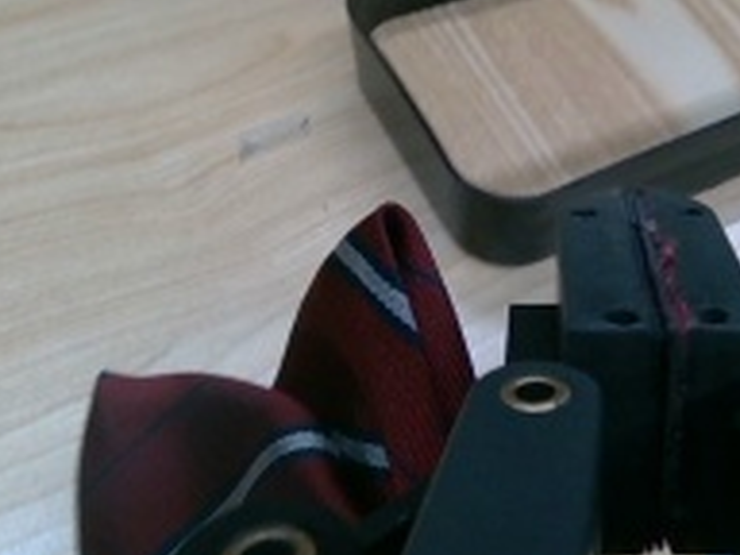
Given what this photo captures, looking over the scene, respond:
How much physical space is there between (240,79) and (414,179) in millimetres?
67

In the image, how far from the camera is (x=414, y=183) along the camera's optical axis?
0.241 meters

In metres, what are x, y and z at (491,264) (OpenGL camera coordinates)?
(0.033, 0.004, -0.224)

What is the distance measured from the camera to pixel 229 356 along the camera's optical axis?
215 millimetres

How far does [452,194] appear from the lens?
0.691 feet

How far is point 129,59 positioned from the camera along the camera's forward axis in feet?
0.901

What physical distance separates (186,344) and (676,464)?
0.513 feet

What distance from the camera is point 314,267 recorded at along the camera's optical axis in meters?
0.228

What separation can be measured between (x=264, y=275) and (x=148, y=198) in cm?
4.2

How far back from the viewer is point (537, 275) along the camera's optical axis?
0.724 ft

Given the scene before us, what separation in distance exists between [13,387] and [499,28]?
166mm

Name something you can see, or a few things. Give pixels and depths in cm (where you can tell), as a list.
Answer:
- dark red striped tie [310, 418]
- shallow black tray [734, 136]: 21.3 cm

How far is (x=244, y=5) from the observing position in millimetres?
286

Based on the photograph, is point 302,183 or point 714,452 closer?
point 714,452

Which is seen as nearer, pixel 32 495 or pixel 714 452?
pixel 714 452

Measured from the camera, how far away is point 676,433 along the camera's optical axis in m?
0.078

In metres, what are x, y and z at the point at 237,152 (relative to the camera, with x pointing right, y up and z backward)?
(-0.037, 0.036, -0.251)
